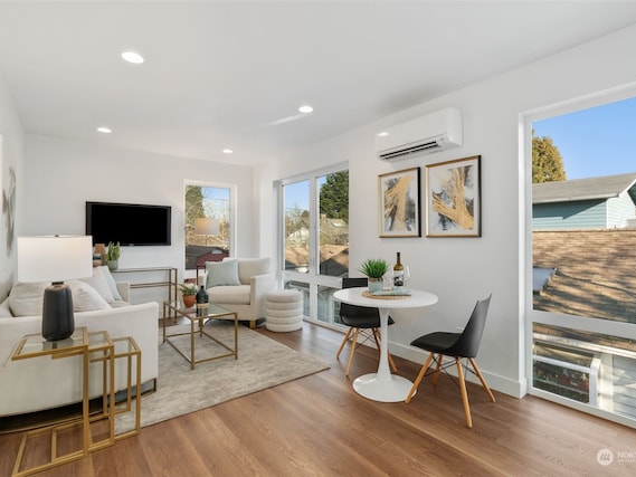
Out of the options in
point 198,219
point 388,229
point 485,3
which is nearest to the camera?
point 485,3

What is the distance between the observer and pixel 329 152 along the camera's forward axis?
4475 millimetres

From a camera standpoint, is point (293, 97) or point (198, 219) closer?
point (293, 97)

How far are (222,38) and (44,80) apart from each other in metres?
1.76

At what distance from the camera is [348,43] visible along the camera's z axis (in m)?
2.28

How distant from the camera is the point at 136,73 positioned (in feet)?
8.88

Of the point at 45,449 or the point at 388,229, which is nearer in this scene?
the point at 45,449

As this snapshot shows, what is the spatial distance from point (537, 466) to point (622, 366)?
1008mm

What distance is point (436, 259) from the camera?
3208mm

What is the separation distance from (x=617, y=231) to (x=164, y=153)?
17.7 ft

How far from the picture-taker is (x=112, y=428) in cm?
200

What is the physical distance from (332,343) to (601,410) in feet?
7.91

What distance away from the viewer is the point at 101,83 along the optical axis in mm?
2889

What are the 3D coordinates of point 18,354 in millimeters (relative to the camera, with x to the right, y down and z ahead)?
(-1571, 609, 1821)

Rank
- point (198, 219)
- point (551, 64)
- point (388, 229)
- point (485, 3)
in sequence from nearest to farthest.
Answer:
point (485, 3) → point (551, 64) → point (388, 229) → point (198, 219)

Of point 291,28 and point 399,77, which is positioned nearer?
point 291,28

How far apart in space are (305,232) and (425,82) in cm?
284

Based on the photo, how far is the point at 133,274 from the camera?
5039 mm

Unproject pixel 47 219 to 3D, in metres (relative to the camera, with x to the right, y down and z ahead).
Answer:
(-3.49, -0.25, 4.48)

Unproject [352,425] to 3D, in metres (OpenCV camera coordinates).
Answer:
(0.23, 1.22, 2.24)

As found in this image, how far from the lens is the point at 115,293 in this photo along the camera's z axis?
13.3 feet

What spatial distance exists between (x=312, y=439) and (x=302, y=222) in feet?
11.5

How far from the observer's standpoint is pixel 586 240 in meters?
2.43
